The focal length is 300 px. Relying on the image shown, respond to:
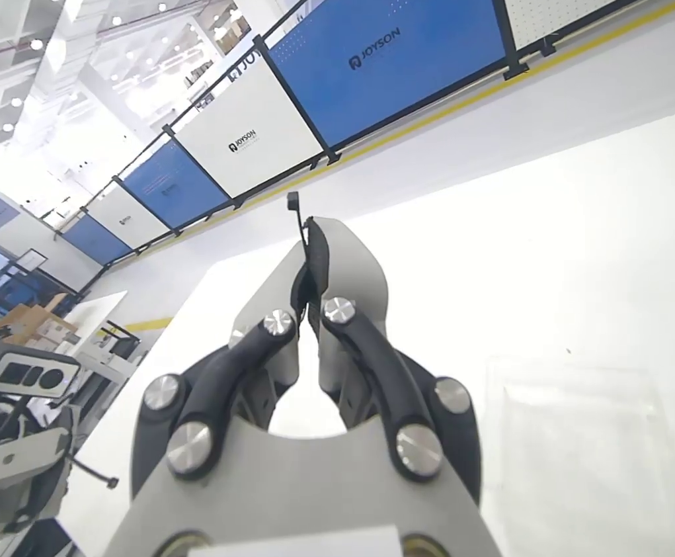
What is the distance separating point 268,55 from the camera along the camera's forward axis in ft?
5.629

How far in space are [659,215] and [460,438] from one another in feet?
1.260

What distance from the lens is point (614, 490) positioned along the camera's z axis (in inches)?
8.45

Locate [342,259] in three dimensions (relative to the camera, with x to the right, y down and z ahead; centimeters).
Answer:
(0.2, -0.7, 10.3)

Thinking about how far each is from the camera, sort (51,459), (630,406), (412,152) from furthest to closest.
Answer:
(412,152) > (630,406) > (51,459)

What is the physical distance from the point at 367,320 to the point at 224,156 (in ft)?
8.978

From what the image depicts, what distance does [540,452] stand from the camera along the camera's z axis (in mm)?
246

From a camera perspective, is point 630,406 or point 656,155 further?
point 656,155

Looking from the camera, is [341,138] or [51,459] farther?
[341,138]

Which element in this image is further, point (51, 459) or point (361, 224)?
point (361, 224)

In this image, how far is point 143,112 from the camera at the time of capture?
14.389ft

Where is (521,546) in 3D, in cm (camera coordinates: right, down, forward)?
(12.2, 17.4, 22.5)

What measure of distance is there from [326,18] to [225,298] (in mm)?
1771

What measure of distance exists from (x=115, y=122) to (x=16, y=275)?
8.654 feet

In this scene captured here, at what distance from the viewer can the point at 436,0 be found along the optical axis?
1376 millimetres

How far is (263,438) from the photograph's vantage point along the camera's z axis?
0.217 feet

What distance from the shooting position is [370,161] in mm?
1917

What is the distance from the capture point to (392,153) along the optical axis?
1.837m

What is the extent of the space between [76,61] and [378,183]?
4.979 m

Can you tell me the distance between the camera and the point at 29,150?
3.849 metres

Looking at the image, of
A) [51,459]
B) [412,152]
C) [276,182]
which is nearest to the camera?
[51,459]

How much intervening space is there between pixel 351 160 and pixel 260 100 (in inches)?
31.09

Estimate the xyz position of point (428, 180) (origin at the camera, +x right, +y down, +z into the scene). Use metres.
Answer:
(0.473, -0.513, 1.479)
